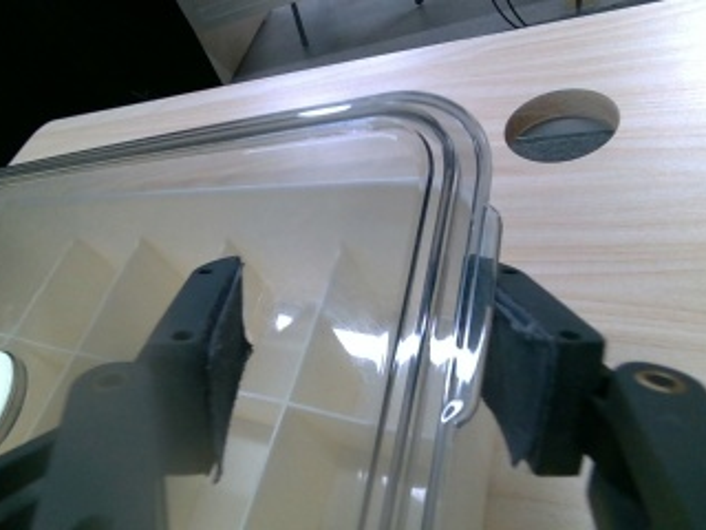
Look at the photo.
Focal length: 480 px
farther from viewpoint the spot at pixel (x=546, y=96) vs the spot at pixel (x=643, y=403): spot at pixel (x=546, y=96)
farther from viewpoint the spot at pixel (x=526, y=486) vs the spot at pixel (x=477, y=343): spot at pixel (x=526, y=486)
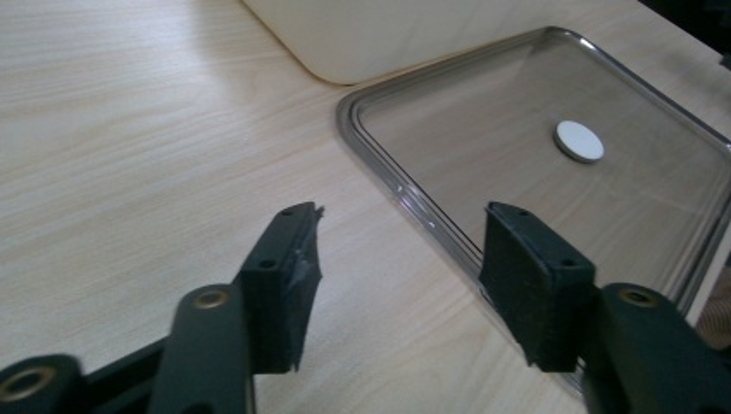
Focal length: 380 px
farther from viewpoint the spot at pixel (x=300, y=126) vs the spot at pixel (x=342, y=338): spot at pixel (x=300, y=126)
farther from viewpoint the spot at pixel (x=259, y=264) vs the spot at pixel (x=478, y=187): spot at pixel (x=478, y=187)
